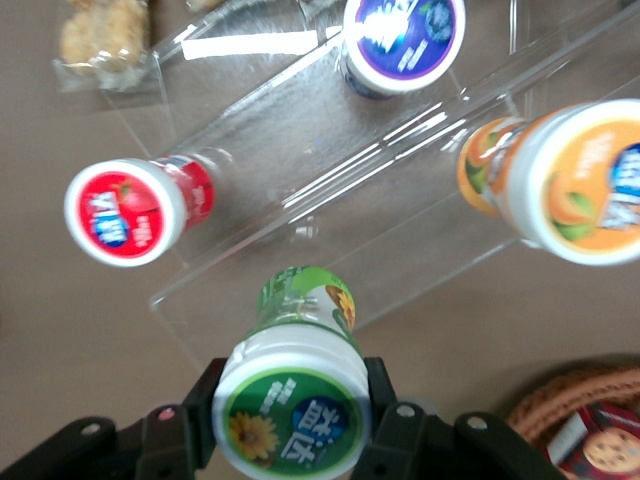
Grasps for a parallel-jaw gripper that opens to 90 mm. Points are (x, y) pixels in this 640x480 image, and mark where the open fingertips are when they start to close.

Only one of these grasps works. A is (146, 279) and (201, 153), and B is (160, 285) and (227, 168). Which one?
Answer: A

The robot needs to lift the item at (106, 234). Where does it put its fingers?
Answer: [[119, 141], [174, 265]]

